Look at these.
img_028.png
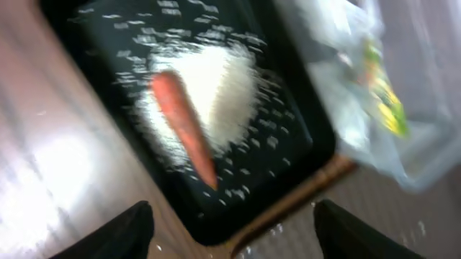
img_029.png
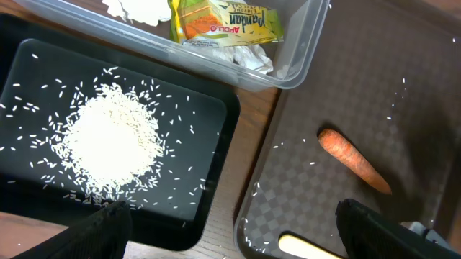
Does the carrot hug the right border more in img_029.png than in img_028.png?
yes
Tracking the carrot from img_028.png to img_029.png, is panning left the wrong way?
yes
